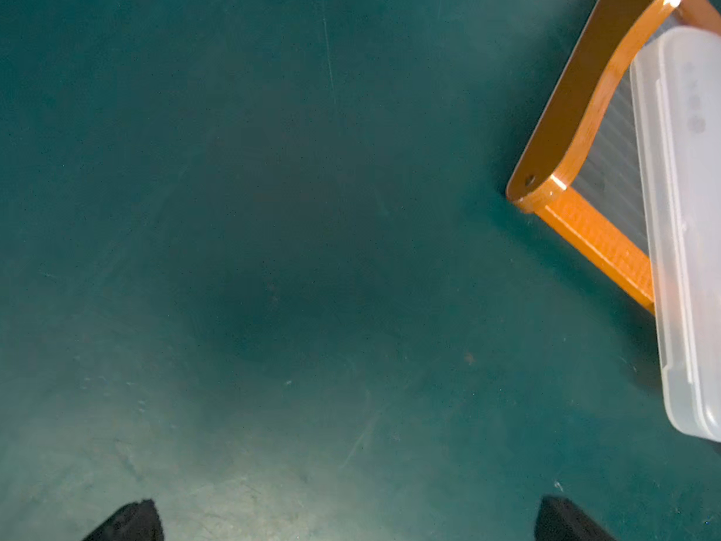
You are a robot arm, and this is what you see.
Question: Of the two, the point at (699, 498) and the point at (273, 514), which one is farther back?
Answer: the point at (699, 498)

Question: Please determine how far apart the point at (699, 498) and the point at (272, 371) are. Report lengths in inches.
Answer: approximately 11.0 inches

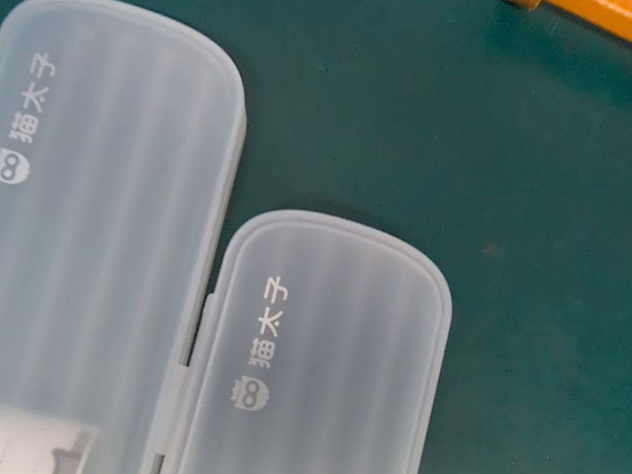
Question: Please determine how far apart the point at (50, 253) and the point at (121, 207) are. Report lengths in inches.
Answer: approximately 0.9 inches

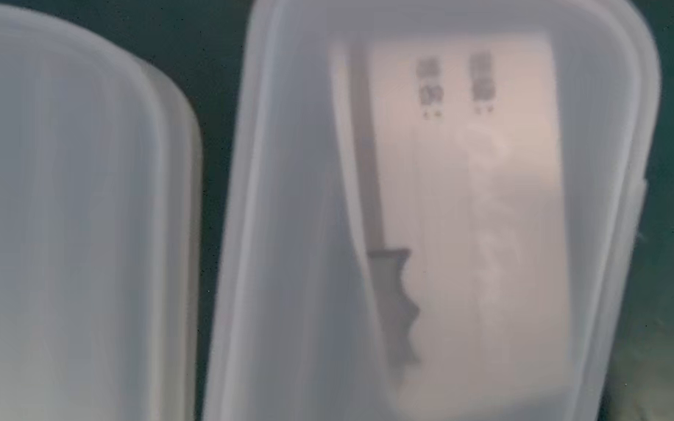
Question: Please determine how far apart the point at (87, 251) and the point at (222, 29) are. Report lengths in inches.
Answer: approximately 1.9 inches

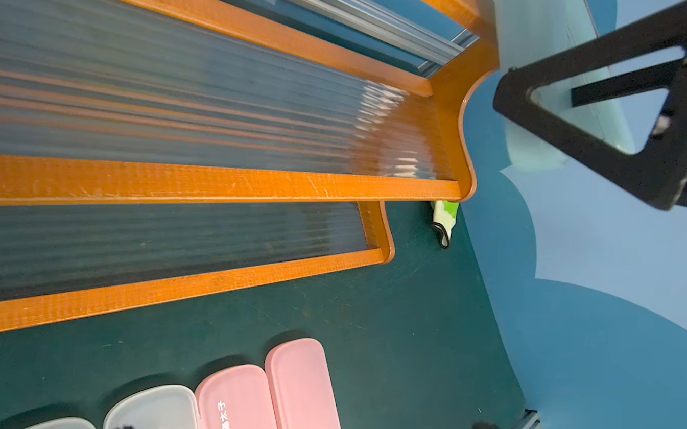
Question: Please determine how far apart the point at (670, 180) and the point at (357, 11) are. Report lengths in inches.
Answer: approximately 18.3 inches

